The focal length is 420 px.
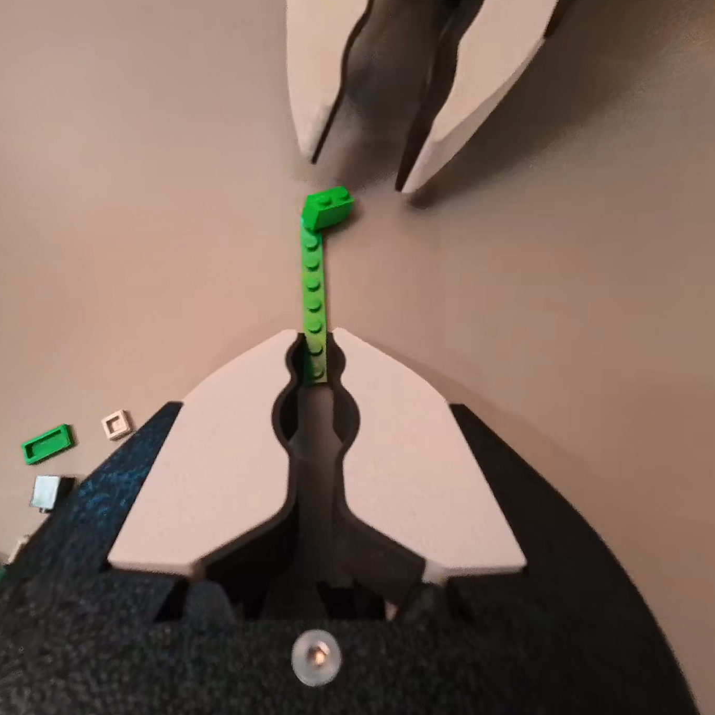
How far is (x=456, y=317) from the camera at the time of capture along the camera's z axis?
0.151m

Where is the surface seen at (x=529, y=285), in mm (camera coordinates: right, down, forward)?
(58, -25, 155)

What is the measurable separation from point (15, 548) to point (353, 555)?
0.396 ft

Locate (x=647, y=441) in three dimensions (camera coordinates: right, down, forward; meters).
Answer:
(0.088, 0.026, 0.141)

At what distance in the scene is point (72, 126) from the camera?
171 millimetres

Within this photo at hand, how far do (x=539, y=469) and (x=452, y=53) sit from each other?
0.422 ft

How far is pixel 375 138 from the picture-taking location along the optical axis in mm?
172

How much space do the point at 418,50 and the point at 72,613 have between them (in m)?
0.221

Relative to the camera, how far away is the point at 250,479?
7.5cm

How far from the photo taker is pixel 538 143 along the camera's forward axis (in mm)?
173

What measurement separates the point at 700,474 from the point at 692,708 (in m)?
0.106

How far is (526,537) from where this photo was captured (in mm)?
71

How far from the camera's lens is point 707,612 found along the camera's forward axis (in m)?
0.127

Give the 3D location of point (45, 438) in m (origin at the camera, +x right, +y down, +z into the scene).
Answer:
(-0.106, 0.027, 0.131)

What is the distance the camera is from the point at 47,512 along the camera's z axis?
0.121 metres

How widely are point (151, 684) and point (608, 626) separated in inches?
2.30

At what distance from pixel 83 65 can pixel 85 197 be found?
7.2cm

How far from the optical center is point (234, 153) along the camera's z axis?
0.554 feet
